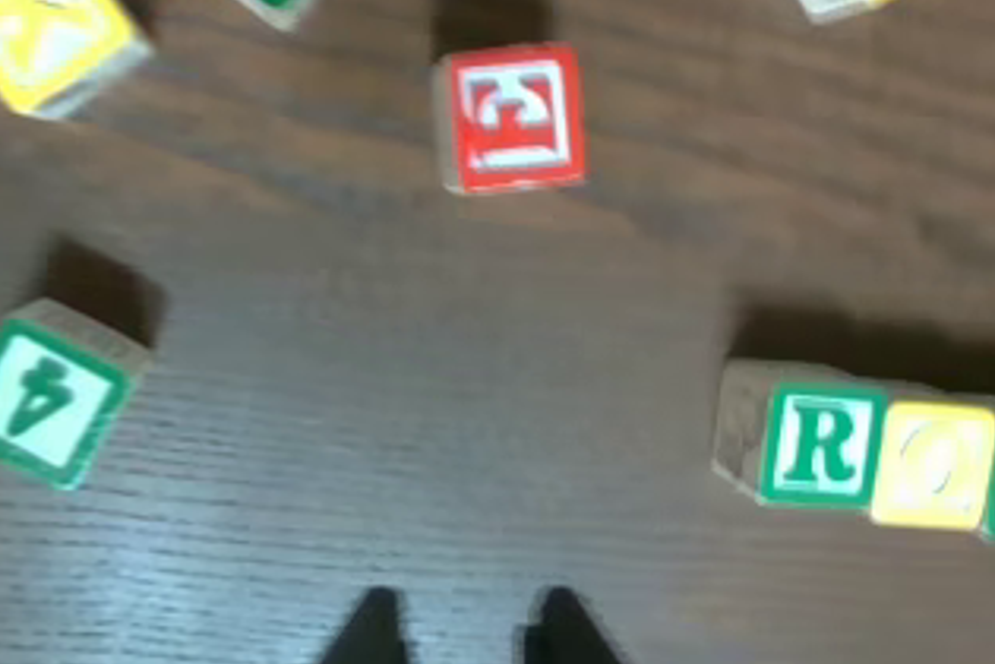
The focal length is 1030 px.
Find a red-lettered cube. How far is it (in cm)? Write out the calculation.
Location: (513, 118)
Endpoints: (502, 47), (517, 192)
Apparent size = √((517 − 502)² + (192 − 47)²) = 146 px
Actual size ≈ 3.2 cm
Depth = focal length × actual size ÷ apparent size = 1030 × 3.2 ÷ 146 = 22.6 cm
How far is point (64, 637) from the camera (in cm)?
25.7
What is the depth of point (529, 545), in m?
0.272
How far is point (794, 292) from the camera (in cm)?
27.5
